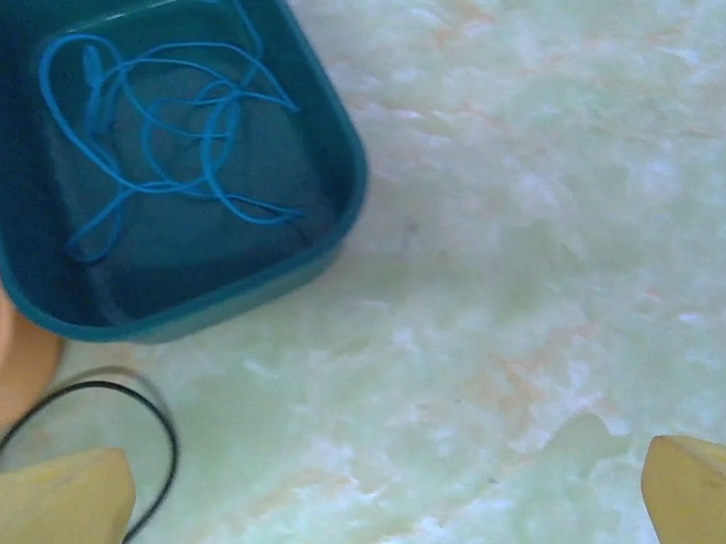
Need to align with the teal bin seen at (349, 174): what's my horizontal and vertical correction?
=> 0.015 m to the left; 0.008 m up
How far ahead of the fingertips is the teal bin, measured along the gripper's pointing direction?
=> 0.176 m
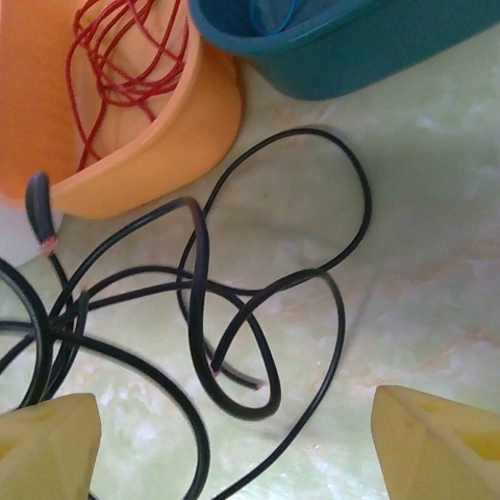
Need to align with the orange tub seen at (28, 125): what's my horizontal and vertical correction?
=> 0.141 m to the left; 0.034 m up
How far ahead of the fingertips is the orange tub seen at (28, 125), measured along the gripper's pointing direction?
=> 0.222 m
